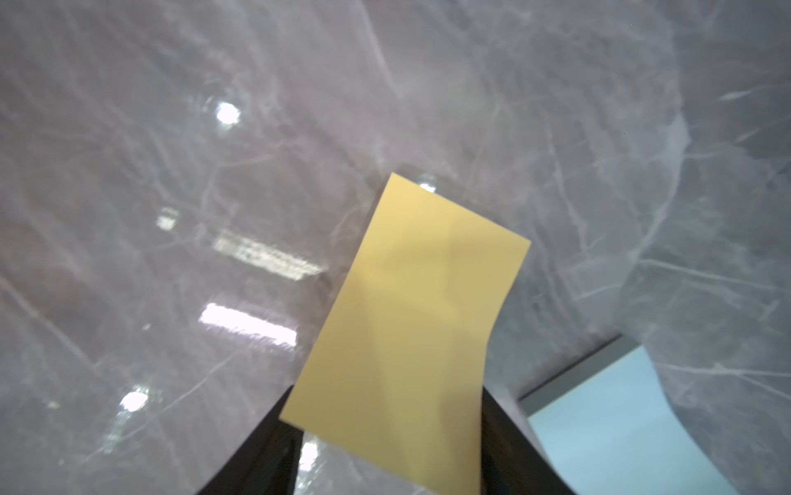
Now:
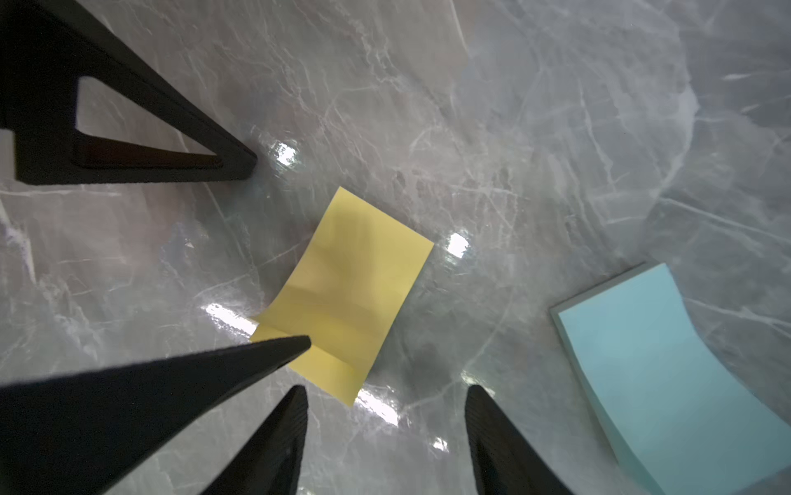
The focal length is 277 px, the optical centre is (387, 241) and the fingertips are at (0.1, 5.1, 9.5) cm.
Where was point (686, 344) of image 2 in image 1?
[660, 424]
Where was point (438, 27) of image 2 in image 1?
[347, 54]
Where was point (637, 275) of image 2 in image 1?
[615, 362]
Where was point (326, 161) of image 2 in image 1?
[217, 270]
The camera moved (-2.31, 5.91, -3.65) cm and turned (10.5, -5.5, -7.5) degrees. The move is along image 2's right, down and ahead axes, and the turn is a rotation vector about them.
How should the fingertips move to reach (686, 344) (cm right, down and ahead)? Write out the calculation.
Same point in image 1: (660, 424)
Lens distortion: small
With the camera's turn undone = (660, 424) rotated by (-10.5, 5.5, 7.5) degrees = (740, 589)
Disparity in y = 589 - 344 = 245 px
Pixels from centre = 589 - 241 = 348 px
Depth = (focal length * move down - pixels from centre * move ahead) / disparity = (277 * 5.91 - 348 * (-3.65)) / 245 = (1637.07 - (-1270.2)) / 245 = 2907.27 / 245 = 11.9 cm
Right of the camera ~ 12.9 cm
Down from the camera ~ 4.1 cm
Offset = (right, down, depth) - fingertips = (12.9, 4.1, 11.9) - (0.1, 5.1, 9.5) = (12.8, -1.0, 2.4) cm
Would the fingertips close on that exact spot? no
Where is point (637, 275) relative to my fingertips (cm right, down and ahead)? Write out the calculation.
Same point in image 1: (615, 362)
Lens distortion: small
With the camera's turn undone = (615, 362) rotated by (-10.5, 5.5, 7.5) degrees = (671, 484)
Disparity in y = 484 - 275 = 209 px
Pixels from centre = 484 - 241 = 243 px
Depth = (focal length * move down - pixels from centre * move ahead) / disparity = (277 * 5.91 - 243 * (-3.65)) / 209 = (1637.07 - (-886.95)) / 209 = 2524.02 / 209 = 12.1 cm
Right of the camera = (x - centre x) * depth / focal length = (637 - 387) * 12.1 / 277 = 10.9 cm
Down from the camera = (y - centre y) * depth / focal length = (275 - 241) * 12.1 / 277 = 1.5 cm
Offset = (right, down, depth) - fingertips = (10.9, 1.5, 12.1) - (0.1, 5.1, 9.5) = (10.8, -3.6, 2.6) cm
Would the fingertips close on that exact spot? no
